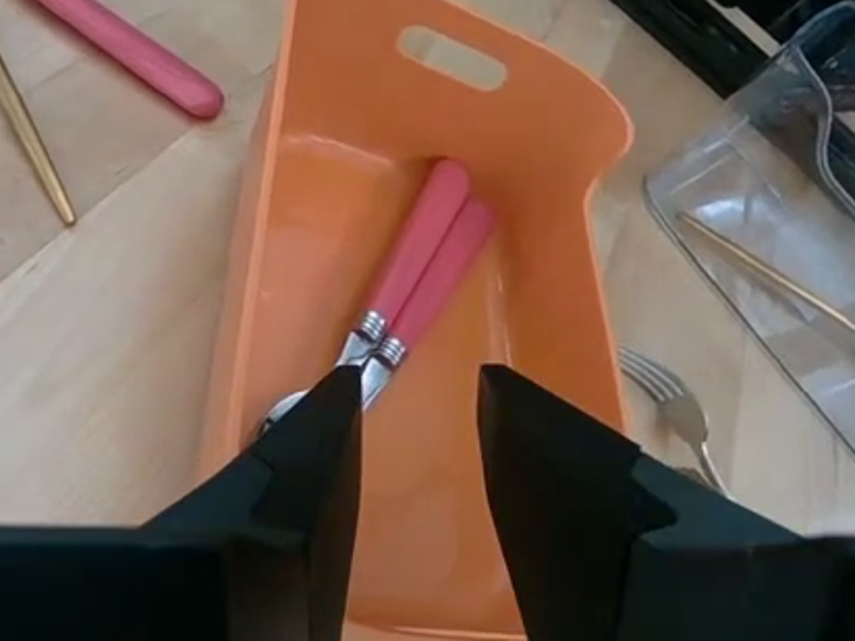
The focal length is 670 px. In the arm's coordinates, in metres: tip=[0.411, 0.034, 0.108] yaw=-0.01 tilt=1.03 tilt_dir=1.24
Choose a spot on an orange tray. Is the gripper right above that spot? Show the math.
Orange tray: at (364, 113)
Spot straight below the gripper: (208, 537)
Gap right in the image ≈ 0.035 m
Gap up in the image ≈ 0.164 m
Image right, in the arm's axes = (cos(yaw), sin(yaw)) = (cos(-0.01), sin(-0.01)) = (1.000, -0.010)
Image up, in the arm's axes = (-sin(yaw), cos(yaw)) = (0.010, 1.000)
Move = gap right * image right + gap up * image up = 0.035 * (1.000, -0.010) + 0.164 * (0.010, 1.000) = (0.037, 0.164) m
Target = tip + move = (0.411, 0.034) + (0.037, 0.164) = (0.448, 0.198) m
Length of the move = sqrt(0.037^2 + 0.164^2) = 0.168 m
Lined up (within 0.02 m)? 0.168 >= 0.02, so no
